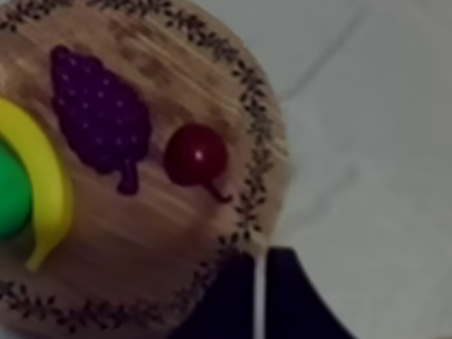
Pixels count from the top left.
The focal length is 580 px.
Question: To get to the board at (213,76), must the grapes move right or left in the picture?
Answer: right

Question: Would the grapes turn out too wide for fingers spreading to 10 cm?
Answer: No

